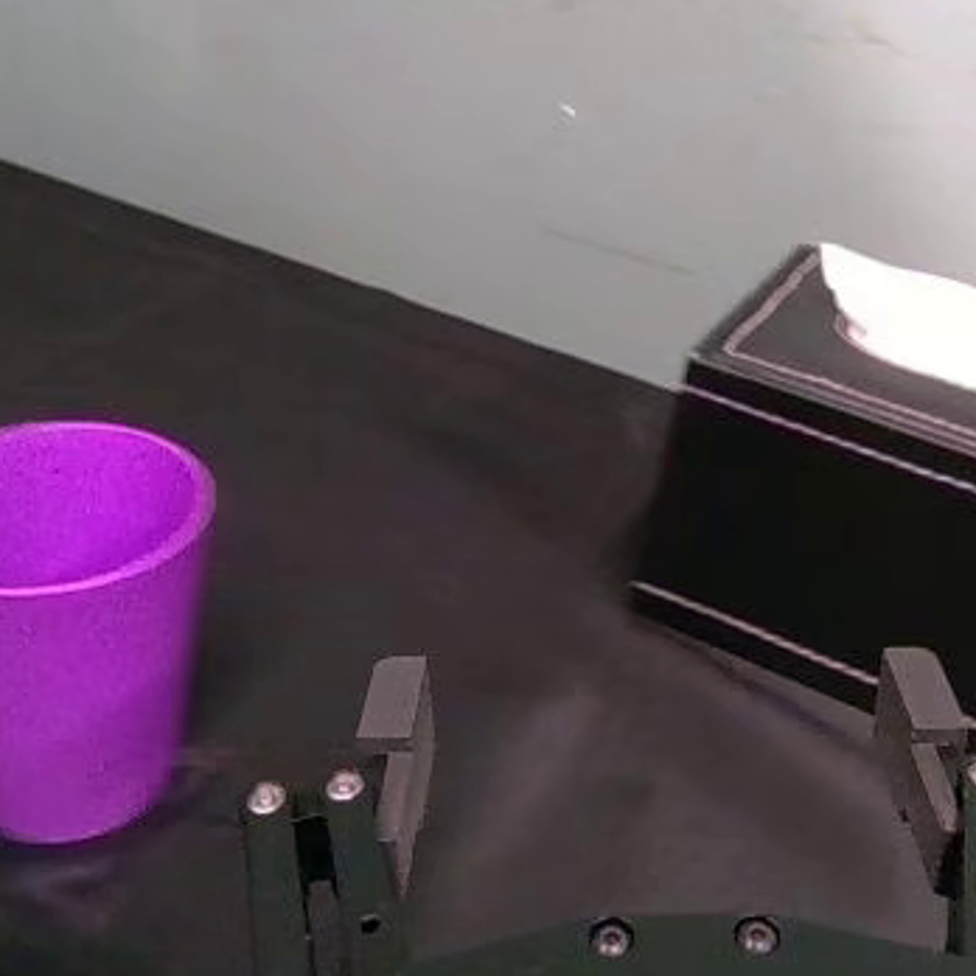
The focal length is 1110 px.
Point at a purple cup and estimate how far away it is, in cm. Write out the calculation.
Pixel: (43, 545)
Edge pixels: (12, 426), (152, 802)
Apparent size = √((152 − 12)² + (802 − 426)²) = 401 px
Actual size ≈ 9.5 cm
Depth = focal length × actual size ÷ apparent size = 1110 × 9.5 ÷ 401 = 26.3 cm
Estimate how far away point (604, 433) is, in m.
0.458
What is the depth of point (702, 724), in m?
0.318
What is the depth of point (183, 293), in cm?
51.3
